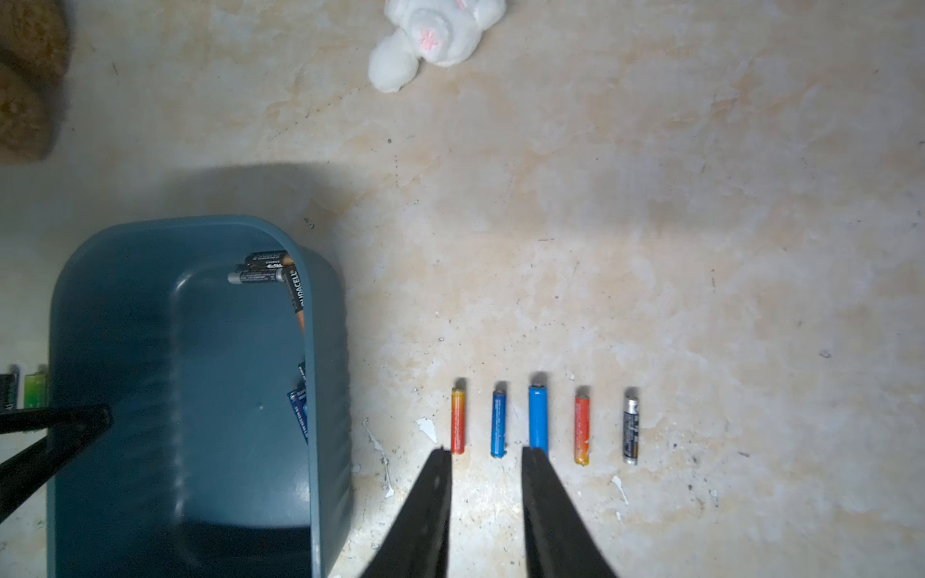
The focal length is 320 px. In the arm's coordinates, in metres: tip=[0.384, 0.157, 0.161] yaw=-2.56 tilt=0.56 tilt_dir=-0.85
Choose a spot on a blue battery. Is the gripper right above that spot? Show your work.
Blue battery: at (499, 400)
Spot straight below the gripper: (490, 376)
Error right in the image: about 0.007 m
Error up in the image: about -0.014 m
Image right, in the arm's axes = (cos(yaw), sin(yaw)) = (cos(-2.56), sin(-2.56)) = (-0.836, -0.549)
Image up, in the arm's axes = (-sin(yaw), cos(yaw)) = (0.549, -0.836)
Move = error right * image right + error up * image up = 0.007 * (-0.836, -0.549) + (-0.014) * (0.549, -0.836) = (-0.014, 0.008) m
Target = tip + move = (0.384, 0.157) + (-0.014, 0.008) = (0.370, 0.165) m
Length of the move = sqrt((-0.014)^2 + 0.008^2) = 0.016 m
Lined up (within 0.02 m)? 0.016 < 0.02, so yes
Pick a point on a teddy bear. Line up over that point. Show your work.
Teddy bear: at (438, 27)
Spot straight below the gripper: (490, 376)
Error right in the image: about -0.034 m
Error up in the image: about 0.229 m
Image right, in the arm's axes = (cos(yaw), sin(yaw)) = (cos(-2.56), sin(-2.56)) = (-0.836, -0.549)
Image up, in the arm's axes = (-sin(yaw), cos(yaw)) = (0.549, -0.836)
Move = error right * image right + error up * image up = -0.034 * (-0.836, -0.549) + 0.229 * (0.549, -0.836) = (0.154, -0.173) m
Target = tip + move = (0.384, 0.157) + (0.154, -0.173) = (0.538, -0.016) m
Length of the move = sqrt(0.154^2 + (-0.173)^2) = 0.232 m
Lined up before moving (within 0.02 m)? 0.232 >= 0.02, so no
